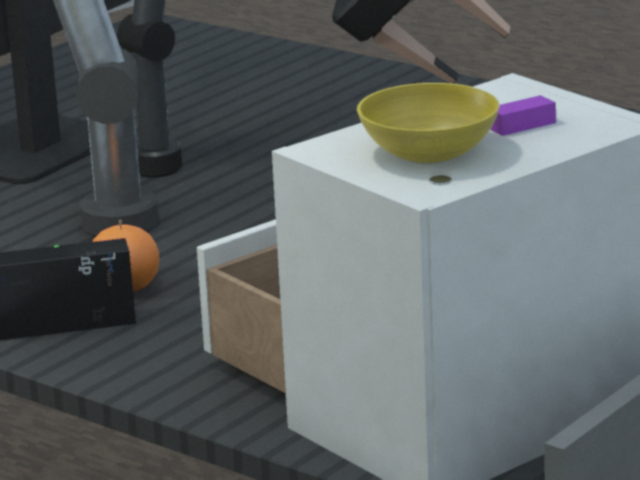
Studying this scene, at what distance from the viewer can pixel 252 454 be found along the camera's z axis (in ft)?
7.482

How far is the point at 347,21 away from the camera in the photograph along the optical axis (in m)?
2.755

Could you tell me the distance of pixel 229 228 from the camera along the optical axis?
2.826m

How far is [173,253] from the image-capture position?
108.70 inches

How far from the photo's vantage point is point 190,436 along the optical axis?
233.0 cm

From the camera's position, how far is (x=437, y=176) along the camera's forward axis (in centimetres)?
212.3

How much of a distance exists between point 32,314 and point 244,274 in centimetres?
26.7

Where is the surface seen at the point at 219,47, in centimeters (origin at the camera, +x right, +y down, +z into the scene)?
(-15.5, -29.6, 350.0)

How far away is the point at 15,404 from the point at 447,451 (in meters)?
2.281

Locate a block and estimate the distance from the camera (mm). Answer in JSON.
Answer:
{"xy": [524, 115], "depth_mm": 2224}

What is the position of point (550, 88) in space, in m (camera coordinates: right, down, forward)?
(0.237, -0.156, 2.341)

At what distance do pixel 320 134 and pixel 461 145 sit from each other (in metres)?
1.000

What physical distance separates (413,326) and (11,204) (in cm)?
96.7

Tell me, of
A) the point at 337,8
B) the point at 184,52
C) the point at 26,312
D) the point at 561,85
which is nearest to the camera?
the point at 26,312

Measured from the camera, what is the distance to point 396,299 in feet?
6.945

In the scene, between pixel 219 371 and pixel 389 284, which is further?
pixel 219 371

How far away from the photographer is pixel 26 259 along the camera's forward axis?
2.532 metres

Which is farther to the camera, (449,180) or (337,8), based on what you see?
(337,8)
